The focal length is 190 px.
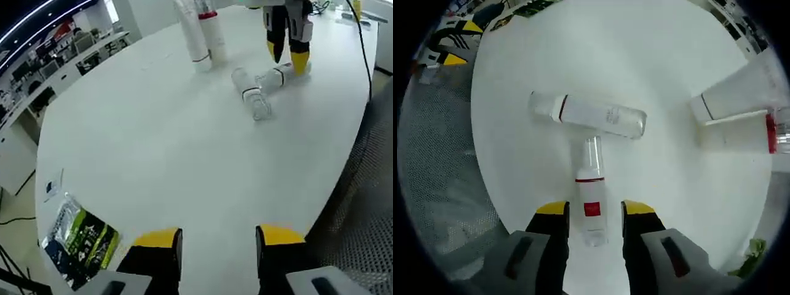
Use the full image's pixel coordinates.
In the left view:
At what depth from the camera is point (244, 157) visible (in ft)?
0.714

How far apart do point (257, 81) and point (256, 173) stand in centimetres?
16.6

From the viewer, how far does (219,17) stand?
2.850 ft

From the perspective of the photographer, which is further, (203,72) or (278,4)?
(203,72)

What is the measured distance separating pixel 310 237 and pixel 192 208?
125 millimetres

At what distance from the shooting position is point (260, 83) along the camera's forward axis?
28.8 cm

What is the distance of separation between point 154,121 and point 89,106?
31.5 centimetres

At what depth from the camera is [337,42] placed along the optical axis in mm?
369

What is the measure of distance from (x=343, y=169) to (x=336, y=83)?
0.621ft

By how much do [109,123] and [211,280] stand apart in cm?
34.8

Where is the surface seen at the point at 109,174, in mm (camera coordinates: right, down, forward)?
(-135, 42, 268)

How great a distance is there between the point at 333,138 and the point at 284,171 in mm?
85

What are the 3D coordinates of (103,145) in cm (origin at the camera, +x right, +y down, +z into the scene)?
(-17.9, -0.2, 32.5)

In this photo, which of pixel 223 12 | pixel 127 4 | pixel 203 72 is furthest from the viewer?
pixel 127 4

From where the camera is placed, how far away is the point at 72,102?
0.595m

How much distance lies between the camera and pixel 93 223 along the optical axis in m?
0.213

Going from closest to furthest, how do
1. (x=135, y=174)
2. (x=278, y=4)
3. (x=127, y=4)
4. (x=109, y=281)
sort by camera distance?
(x=109, y=281)
(x=278, y=4)
(x=135, y=174)
(x=127, y=4)

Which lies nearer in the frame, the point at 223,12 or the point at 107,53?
the point at 223,12

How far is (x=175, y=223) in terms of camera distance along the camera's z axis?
18.8 cm

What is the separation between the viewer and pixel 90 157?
1.034ft

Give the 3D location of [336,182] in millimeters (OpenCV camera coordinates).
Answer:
(148, 38, 157)

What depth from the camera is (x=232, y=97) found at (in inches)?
11.95

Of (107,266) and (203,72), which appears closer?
(107,266)
